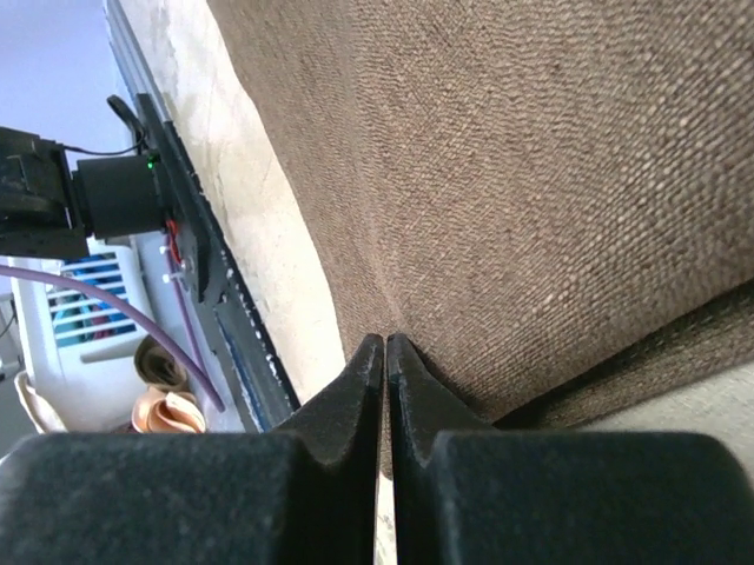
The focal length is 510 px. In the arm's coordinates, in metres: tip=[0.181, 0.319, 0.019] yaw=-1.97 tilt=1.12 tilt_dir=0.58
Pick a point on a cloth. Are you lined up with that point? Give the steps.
Cloth: at (562, 161)
Going straight down, the gripper lands at: (389, 341)
Offset right in the image ≈ 0.056 m
Offset up in the image ≈ 0.058 m
Image right, in the arm's axes = (cos(yaw), sin(yaw)) = (cos(-1.97), sin(-1.97)) = (-0.389, -0.921)
Image up, in the arm's axes = (-sin(yaw), cos(yaw)) = (0.921, -0.389)
Move = offset right × image right + offset up × image up = 0.056 × (-0.389, -0.921) + 0.058 × (0.921, -0.389) = (0.032, -0.074) m
Target = tip + move = (0.181, 0.319) + (0.032, -0.074) = (0.213, 0.245) m
Distance to move = √(0.032² + (-0.074)²) = 0.081 m
Lined up (within 0.02 m)? 0.081 ≥ 0.02, so no
